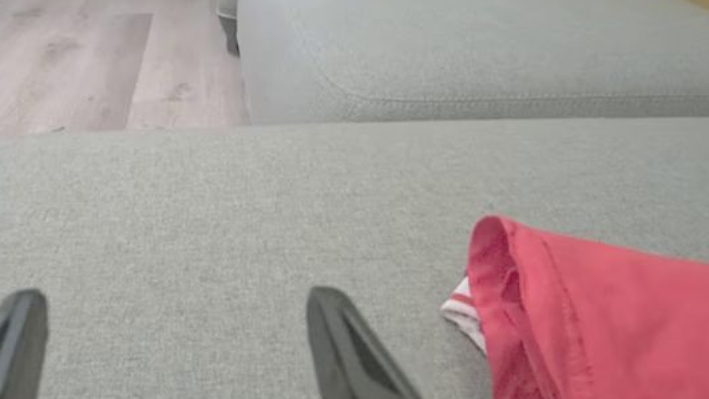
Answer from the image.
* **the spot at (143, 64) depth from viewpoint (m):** 1.757
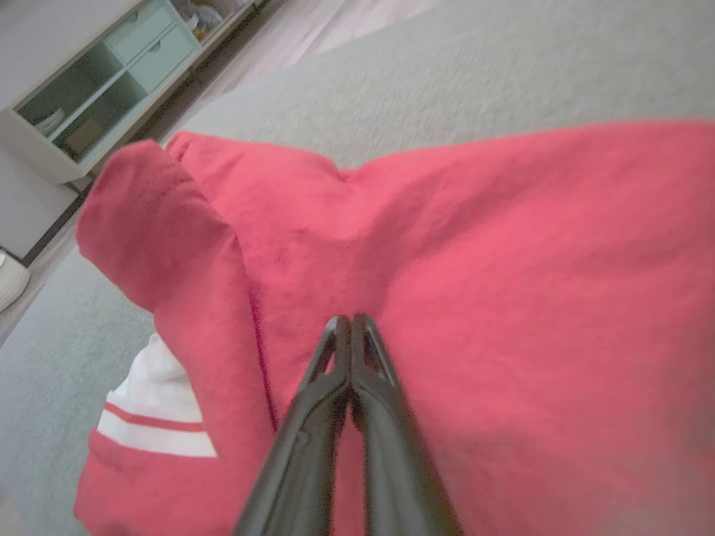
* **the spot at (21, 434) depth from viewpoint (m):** 0.232
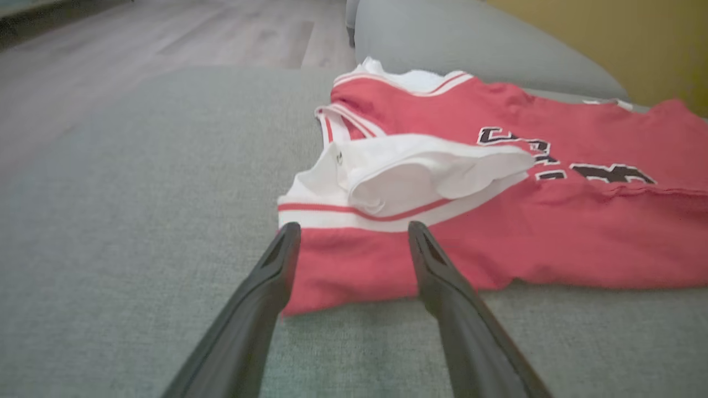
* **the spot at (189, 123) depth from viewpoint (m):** 0.233
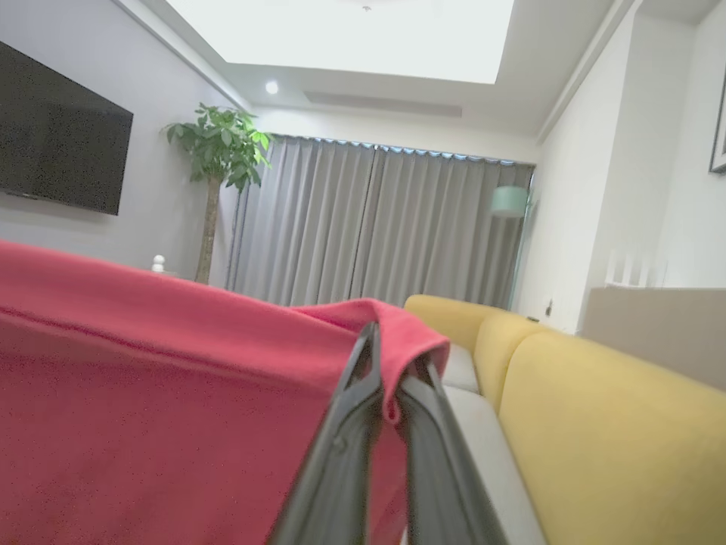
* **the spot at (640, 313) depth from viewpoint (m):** 1.147
